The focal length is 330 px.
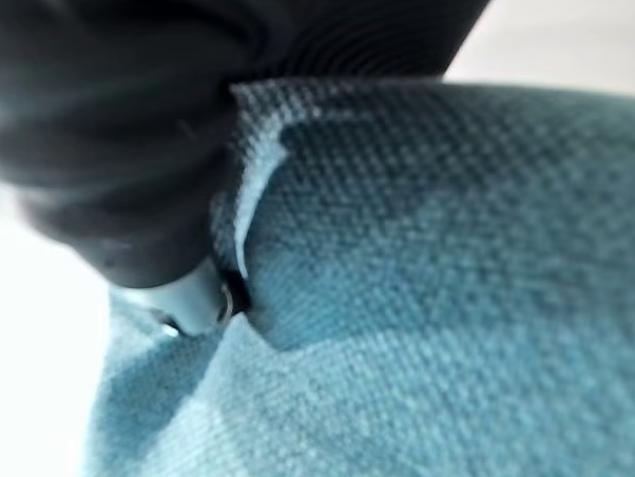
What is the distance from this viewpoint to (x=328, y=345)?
69mm

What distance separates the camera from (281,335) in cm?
7.6

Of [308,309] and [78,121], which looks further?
[308,309]

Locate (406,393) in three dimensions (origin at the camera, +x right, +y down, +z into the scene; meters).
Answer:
(0.016, 0.028, 0.060)

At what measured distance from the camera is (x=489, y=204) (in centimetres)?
5.3

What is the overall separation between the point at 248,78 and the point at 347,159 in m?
0.023

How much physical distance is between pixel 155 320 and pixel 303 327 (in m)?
0.041

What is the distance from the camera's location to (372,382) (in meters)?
0.064

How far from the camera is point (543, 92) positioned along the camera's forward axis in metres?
0.054

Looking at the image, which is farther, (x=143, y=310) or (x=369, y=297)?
(x=143, y=310)

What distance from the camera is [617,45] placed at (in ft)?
0.670

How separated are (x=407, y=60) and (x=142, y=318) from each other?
90mm

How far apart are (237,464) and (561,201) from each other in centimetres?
8.2

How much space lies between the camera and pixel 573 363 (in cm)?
4.8

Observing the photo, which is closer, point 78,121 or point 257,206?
point 78,121

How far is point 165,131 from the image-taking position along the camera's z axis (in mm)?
50

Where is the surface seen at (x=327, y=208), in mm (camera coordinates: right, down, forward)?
(2, -6, 65)

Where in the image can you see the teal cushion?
(433, 302)
